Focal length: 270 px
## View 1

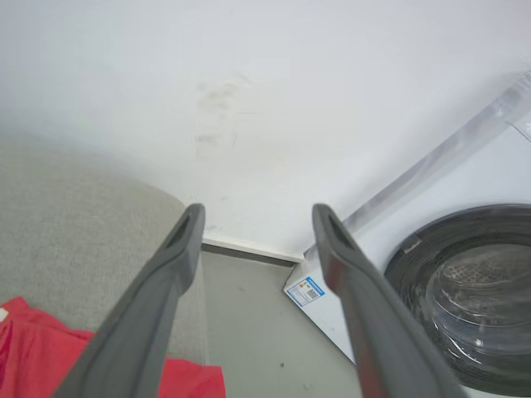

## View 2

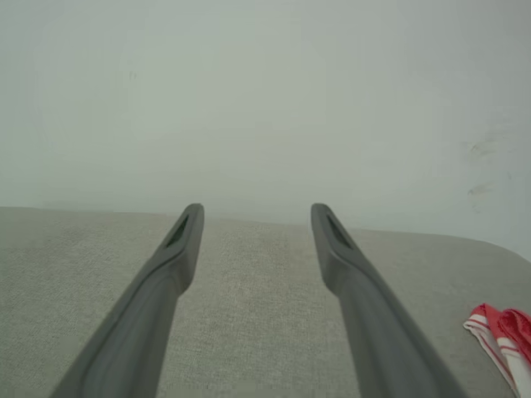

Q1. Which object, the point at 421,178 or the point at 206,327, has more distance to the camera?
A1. The point at 421,178

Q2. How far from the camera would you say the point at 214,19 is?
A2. 52.1 centimeters

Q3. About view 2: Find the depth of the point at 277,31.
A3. 51.6 centimeters

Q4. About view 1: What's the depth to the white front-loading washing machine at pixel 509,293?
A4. 57.9 centimeters

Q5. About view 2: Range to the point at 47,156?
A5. 70.7 centimeters

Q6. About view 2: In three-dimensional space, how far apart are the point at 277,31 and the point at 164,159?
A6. 38.0 centimeters

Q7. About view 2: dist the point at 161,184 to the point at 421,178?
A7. 61.1 centimeters

